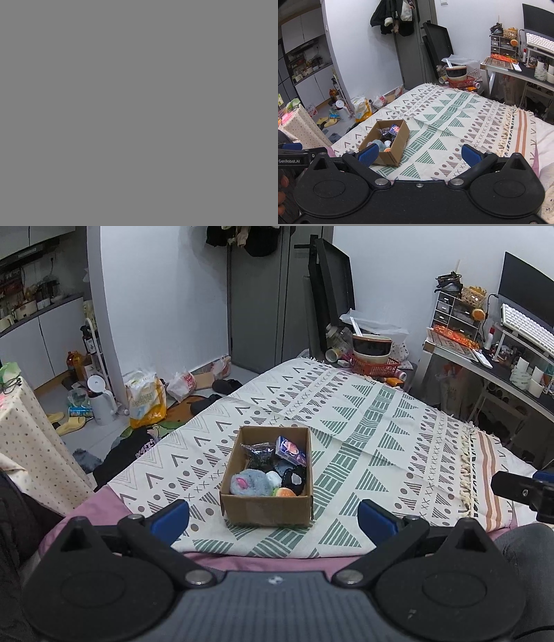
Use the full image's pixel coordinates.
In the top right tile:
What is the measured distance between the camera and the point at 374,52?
1504 mm

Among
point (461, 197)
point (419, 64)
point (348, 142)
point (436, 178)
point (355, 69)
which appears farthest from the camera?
point (419, 64)

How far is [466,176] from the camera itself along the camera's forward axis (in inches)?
2.35

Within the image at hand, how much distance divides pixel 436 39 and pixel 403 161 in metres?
0.993

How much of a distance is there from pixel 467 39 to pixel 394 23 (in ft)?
2.847

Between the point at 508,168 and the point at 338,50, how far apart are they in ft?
5.396

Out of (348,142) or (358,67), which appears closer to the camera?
(348,142)

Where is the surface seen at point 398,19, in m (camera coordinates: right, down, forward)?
(-0.254, -1.108, 1.211)

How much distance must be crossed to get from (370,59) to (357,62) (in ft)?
0.649

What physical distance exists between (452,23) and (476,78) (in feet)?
1.977

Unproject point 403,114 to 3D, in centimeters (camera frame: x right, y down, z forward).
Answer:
(-8.9, 0.4, 72.6)

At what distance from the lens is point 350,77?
1371 mm

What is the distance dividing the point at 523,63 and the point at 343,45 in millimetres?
1766

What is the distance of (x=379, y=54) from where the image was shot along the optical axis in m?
1.568

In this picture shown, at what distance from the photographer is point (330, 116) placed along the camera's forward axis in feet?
5.127

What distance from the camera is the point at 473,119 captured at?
61.0 cm

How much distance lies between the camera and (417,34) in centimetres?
136.5

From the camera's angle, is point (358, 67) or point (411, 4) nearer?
point (411, 4)

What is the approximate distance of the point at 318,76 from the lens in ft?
6.086

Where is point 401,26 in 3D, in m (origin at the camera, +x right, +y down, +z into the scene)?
(-0.225, -1.045, 1.278)

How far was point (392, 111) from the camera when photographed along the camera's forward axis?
796 mm

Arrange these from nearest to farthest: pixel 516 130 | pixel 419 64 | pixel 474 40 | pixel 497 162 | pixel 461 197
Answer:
pixel 461 197, pixel 497 162, pixel 516 130, pixel 474 40, pixel 419 64

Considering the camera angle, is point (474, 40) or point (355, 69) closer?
point (474, 40)
